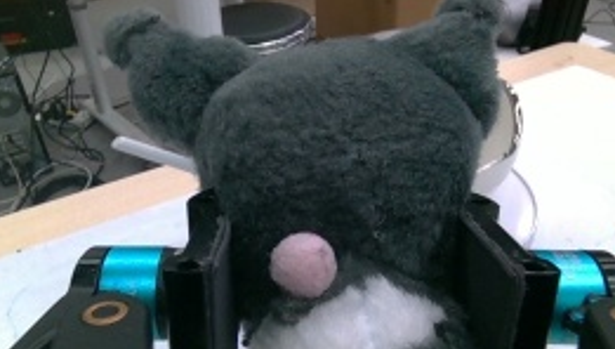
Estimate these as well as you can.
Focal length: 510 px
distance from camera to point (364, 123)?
Close to 8.3 cm.

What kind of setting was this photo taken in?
It was taken indoors, at a white table with a light wooden edge in a cluttered room.

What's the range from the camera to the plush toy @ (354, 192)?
The plush toy @ (354, 192) sits about 8.0 cm away.

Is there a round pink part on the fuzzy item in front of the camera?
Yes, it has a round pink part.

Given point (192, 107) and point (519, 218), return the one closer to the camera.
Looks like point (192, 107).

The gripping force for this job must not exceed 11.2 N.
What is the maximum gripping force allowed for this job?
The maximum gripping force allowed is 11.2 N.

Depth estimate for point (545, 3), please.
Around 135.8 cm.

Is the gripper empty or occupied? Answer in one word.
Occupied

